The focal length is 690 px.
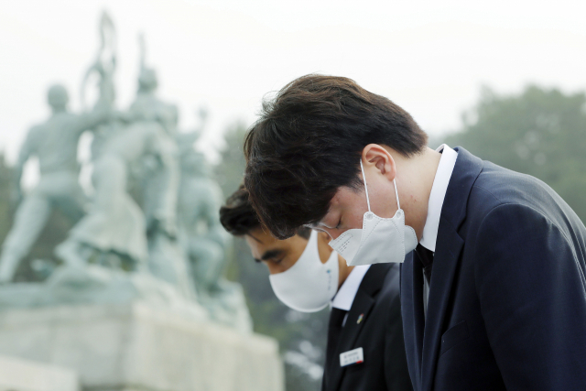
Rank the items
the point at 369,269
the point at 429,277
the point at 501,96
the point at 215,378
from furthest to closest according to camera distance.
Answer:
the point at 501,96 → the point at 215,378 → the point at 369,269 → the point at 429,277

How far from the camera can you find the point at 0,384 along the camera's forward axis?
4.89 metres

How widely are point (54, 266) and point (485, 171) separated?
330 inches

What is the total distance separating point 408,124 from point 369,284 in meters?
0.90

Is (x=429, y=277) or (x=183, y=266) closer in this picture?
(x=429, y=277)

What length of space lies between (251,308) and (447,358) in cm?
2226

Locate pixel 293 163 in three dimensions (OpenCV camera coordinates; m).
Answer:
(0.00, -0.07, 1.45)

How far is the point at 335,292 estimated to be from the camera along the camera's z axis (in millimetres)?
2535

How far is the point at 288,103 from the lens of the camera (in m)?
1.47

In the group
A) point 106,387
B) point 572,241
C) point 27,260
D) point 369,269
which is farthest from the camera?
point 27,260

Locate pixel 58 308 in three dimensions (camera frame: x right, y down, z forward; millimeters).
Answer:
(-2471, 1185, 7246)

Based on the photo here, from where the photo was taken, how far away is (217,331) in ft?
27.5

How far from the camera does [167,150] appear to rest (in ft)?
30.5

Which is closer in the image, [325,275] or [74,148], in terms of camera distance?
[325,275]

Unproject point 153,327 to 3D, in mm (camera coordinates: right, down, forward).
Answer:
(-1448, 1368, 7145)

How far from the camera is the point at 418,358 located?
1.54 m

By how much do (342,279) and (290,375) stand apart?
2092cm

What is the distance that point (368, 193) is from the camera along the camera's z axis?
1.47 meters

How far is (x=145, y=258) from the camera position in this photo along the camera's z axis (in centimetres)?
844

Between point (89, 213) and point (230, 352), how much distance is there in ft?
7.96

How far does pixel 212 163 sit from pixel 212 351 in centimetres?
1809

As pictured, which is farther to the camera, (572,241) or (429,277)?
(429,277)

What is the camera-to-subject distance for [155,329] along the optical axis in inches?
282
